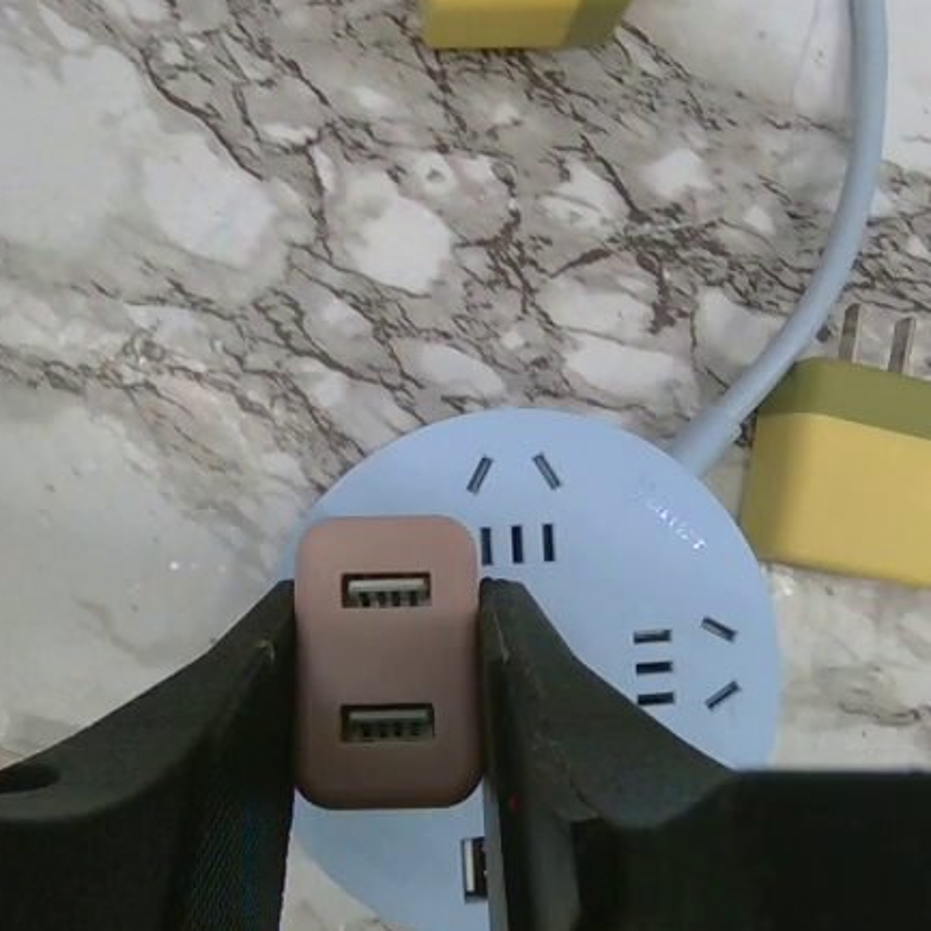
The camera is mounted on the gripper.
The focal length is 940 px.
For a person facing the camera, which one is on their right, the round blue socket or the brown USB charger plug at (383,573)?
The brown USB charger plug.
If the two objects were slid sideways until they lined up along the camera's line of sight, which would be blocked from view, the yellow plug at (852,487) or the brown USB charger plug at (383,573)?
The yellow plug.
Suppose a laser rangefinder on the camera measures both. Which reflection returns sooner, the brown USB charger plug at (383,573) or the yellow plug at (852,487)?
The brown USB charger plug.
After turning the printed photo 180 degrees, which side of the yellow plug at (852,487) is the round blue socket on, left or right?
Right.
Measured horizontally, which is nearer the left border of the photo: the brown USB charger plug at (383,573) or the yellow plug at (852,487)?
The brown USB charger plug.
